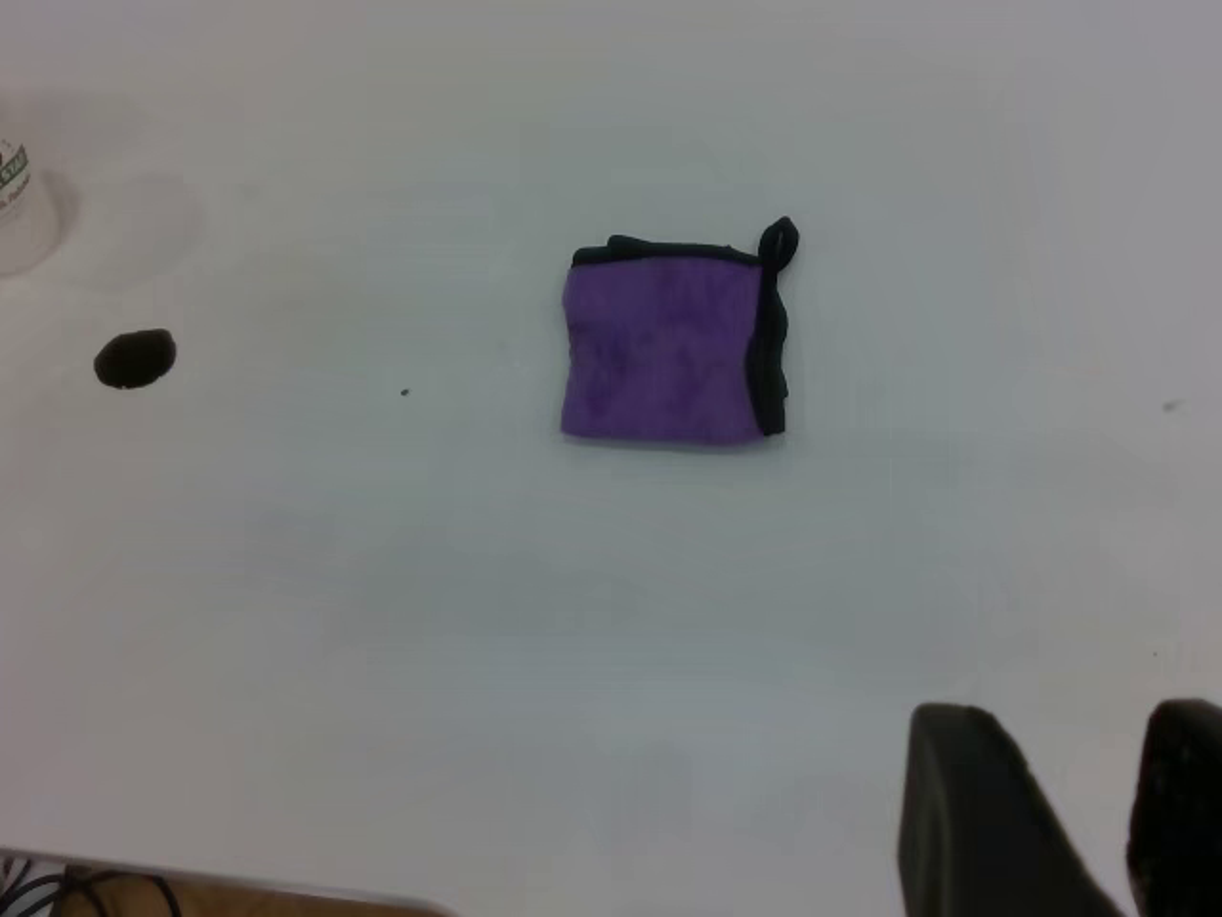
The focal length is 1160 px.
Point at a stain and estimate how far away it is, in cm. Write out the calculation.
Location: (134, 360)
Opposite edges: (93, 367), (176, 352)
Apparent size = √((176 - 93)² + (367 - 352)²) = 84 px
Physical size ≈ 4.4 cm
Depth = focal length × physical size / apparent size = 1160 × 4.4 / 84 = 60.8 cm
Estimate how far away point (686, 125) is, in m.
0.679
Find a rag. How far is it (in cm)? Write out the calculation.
Location: (669, 344)
Opposite edges: (568, 331), (787, 331)
Apparent size = 787 - 568 = 219 px
Physical size ≈ 11.2 cm
Depth = focal length × physical size / apparent size = 1160 × 11.2 / 219 = 59.3 cm
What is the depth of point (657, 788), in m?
0.477
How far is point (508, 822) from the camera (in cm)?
47.6
